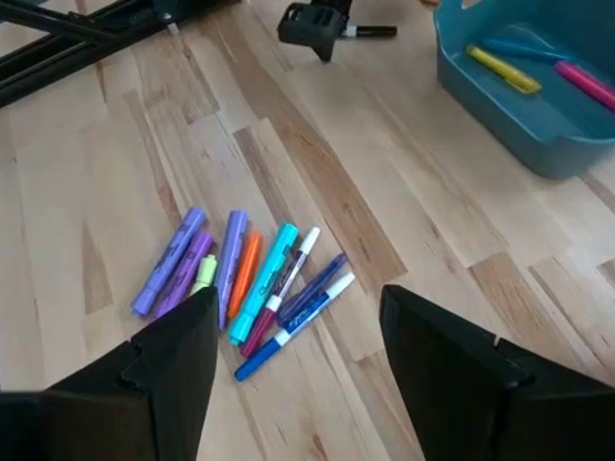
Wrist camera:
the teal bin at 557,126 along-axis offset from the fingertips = 31.5 cm
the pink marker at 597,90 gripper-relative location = right by 30.8 cm, up by 4.4 cm, forward by 32.2 cm
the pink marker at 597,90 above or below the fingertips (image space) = above
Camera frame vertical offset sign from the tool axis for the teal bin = up
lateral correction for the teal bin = right by 27.3 cm
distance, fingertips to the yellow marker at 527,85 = 42.9 cm
